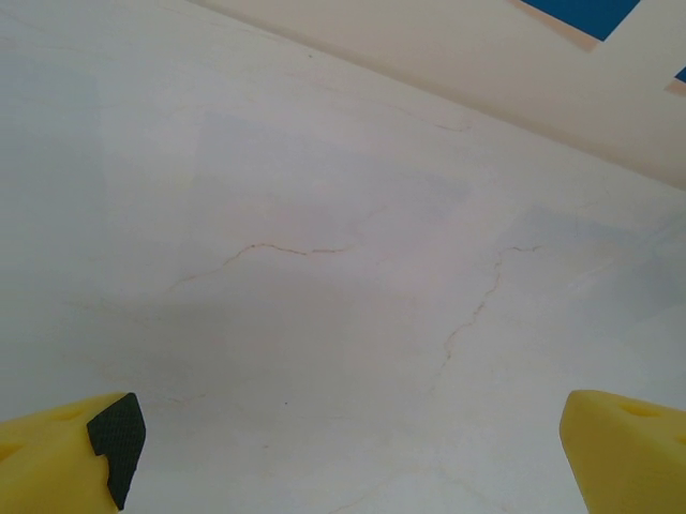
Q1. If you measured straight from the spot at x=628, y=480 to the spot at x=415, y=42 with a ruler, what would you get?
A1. About 19.4in.

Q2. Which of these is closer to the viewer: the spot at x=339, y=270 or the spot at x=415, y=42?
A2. The spot at x=339, y=270.

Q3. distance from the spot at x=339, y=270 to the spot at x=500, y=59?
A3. About 14.4in.

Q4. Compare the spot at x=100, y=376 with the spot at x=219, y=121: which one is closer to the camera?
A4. The spot at x=100, y=376.

